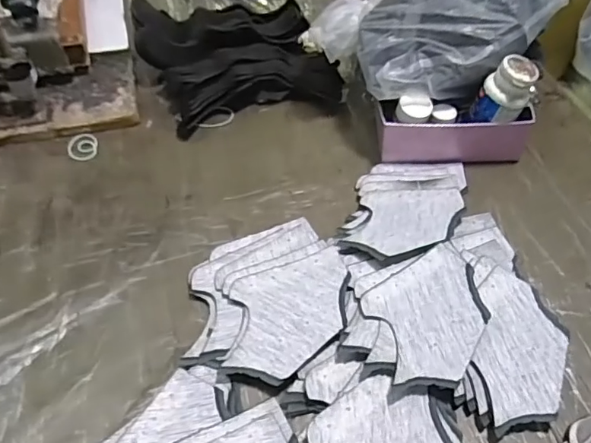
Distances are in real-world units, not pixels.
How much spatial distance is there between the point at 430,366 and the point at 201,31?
0.50 metres

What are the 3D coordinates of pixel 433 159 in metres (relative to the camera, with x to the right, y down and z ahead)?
(0.157, -0.069, 0.591)

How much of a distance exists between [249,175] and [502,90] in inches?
11.13

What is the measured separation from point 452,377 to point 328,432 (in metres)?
0.11

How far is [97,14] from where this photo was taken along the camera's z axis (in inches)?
31.05

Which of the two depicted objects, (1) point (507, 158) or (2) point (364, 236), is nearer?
(2) point (364, 236)

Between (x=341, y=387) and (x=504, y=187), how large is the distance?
0.30 metres

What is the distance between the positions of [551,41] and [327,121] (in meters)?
0.36

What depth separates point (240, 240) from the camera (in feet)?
1.76

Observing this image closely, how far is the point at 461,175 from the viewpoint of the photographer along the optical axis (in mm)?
584

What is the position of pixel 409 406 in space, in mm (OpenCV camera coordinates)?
(91, 147, 406)

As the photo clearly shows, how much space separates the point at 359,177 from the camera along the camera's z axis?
1.946 feet

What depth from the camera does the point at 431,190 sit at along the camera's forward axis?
22.20 inches

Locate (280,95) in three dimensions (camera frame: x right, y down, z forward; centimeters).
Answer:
(-1.6, -15.9, 69.6)

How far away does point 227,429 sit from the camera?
1.331ft

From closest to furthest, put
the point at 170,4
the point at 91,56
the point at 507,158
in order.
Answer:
1. the point at 507,158
2. the point at 91,56
3. the point at 170,4

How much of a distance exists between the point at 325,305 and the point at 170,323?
0.457ft

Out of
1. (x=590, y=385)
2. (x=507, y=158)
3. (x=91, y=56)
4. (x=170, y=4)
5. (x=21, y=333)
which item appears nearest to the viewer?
(x=590, y=385)

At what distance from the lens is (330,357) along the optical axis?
1.442 feet

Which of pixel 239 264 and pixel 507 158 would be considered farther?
pixel 507 158

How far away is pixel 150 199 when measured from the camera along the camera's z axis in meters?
0.59

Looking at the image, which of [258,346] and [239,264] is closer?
[258,346]

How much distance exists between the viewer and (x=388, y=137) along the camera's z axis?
0.58 metres
